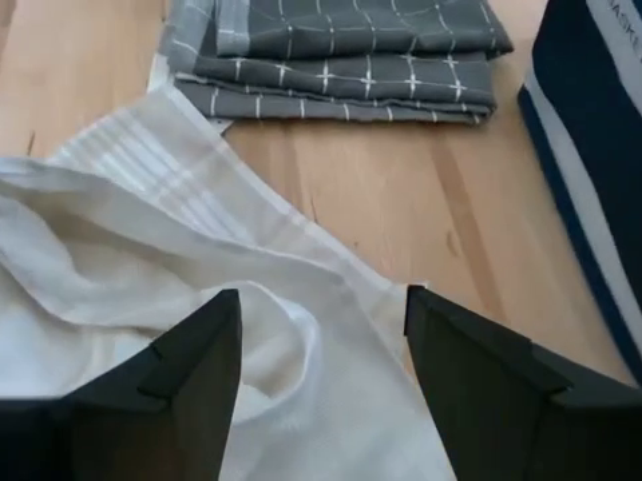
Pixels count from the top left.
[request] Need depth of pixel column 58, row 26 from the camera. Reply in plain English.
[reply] Pixel column 58, row 26 appears at a camera distance of 33.2 cm.
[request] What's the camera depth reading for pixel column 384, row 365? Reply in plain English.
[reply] As far as I can tell, pixel column 384, row 365 is 22.9 cm from the camera.
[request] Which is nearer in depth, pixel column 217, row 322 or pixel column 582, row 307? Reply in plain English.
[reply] In the depth comparison of pixel column 217, row 322 and pixel column 582, row 307, the closer one is pixel column 217, row 322.
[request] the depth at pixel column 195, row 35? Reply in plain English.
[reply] The distance between the camera and pixel column 195, row 35 comes out to 30.6 cm.
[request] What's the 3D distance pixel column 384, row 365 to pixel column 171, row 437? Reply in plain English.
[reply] The 3D distance between pixel column 384, row 365 and pixel column 171, row 437 comes to 18.4 cm.
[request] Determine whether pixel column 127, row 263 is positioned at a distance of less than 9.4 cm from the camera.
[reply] no
